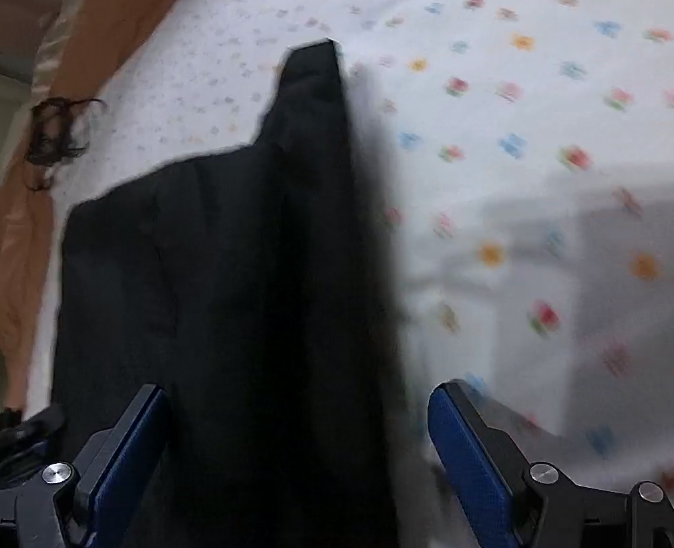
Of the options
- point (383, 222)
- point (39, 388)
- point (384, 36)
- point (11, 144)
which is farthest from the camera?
point (11, 144)

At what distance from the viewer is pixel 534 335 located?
0.095m

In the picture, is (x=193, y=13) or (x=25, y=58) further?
(x=25, y=58)

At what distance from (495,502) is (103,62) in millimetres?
825

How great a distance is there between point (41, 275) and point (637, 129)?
0.958 metres

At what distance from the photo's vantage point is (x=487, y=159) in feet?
0.381

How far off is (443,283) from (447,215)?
0.82 inches

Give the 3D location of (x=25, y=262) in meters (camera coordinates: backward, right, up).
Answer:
(-0.743, -0.696, 0.032)

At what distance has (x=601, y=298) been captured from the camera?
0.279ft

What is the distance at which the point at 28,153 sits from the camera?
0.647 meters

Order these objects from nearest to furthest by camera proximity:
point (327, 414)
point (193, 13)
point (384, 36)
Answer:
point (327, 414) < point (384, 36) < point (193, 13)

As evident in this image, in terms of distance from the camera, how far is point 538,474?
65mm

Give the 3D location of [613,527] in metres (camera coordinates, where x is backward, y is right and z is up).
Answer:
(-0.052, 0.052, -0.045)

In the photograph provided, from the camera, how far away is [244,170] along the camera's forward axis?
0.461 ft

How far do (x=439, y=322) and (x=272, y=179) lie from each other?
7.2 cm

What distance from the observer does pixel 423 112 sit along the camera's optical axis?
0.451 ft

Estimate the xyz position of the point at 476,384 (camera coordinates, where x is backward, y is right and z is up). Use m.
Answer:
(-0.102, 0.037, -0.029)

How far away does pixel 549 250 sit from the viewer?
9.8 centimetres

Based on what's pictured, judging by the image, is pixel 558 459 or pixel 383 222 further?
pixel 383 222

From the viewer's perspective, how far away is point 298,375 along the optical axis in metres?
0.124

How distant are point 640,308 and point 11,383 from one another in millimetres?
1175

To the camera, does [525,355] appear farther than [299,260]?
No

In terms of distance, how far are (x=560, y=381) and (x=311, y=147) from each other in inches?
4.39
